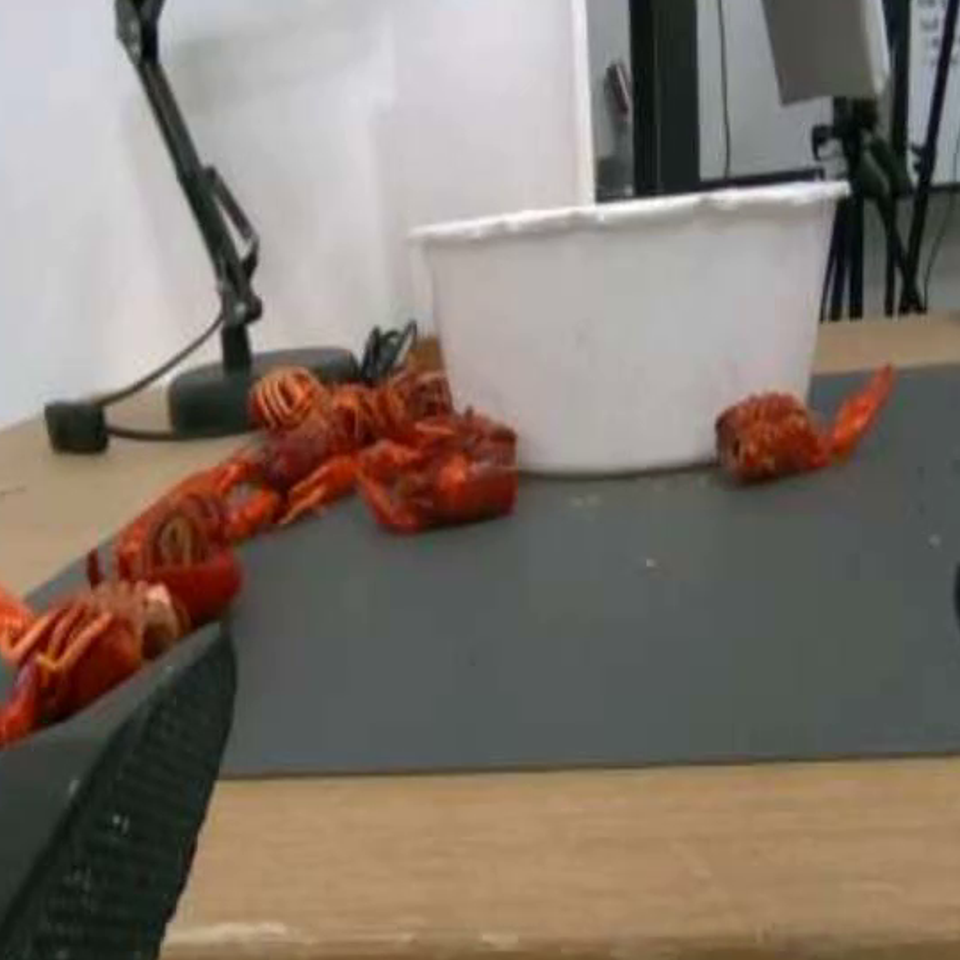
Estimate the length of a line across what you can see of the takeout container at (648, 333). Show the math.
Actual span ~ 17.8 cm
Endpoints: (444, 356), (818, 315)
Apparent span = sqrt((818 - 444)**2 + (356 - 315)**2) = 376 px
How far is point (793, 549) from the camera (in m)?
0.307
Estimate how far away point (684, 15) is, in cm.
85.4
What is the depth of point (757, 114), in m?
2.491
